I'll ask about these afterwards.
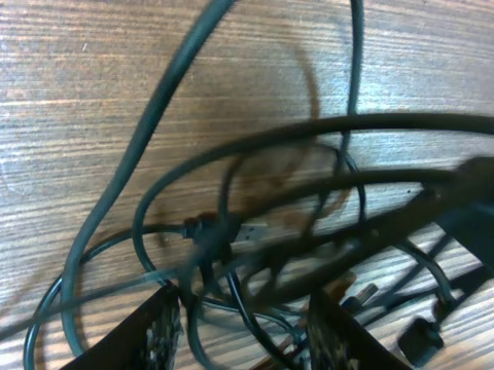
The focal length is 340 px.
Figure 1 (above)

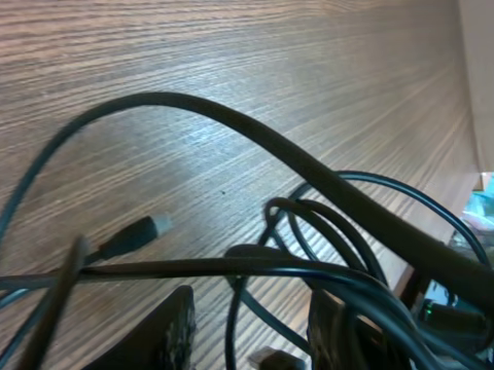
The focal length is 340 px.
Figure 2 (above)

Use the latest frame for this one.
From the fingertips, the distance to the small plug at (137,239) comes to 4.0 inches.
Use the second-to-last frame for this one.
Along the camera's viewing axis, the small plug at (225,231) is 5.8 inches out.
